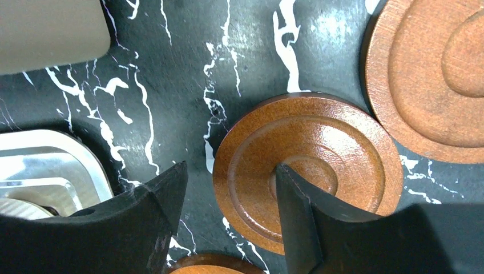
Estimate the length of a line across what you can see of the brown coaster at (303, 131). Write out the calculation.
Real size ≈ 10.4 cm
Opposite edges: (217, 198), (387, 135)
Apparent size = √((387 - 217)² + (198 - 135)²) = 181 px
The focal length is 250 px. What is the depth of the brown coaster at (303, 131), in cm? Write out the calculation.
Depth = focal length · real size / apparent size = 250 · 10.4 / 181 = 14.4 cm
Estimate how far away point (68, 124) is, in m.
0.170
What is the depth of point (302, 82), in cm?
13.6
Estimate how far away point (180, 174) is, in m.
0.133
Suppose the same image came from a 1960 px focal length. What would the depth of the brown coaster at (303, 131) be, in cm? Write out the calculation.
Depth = focal length · real size / apparent size = 1960 · 10.4 / 181 = 112.6 cm
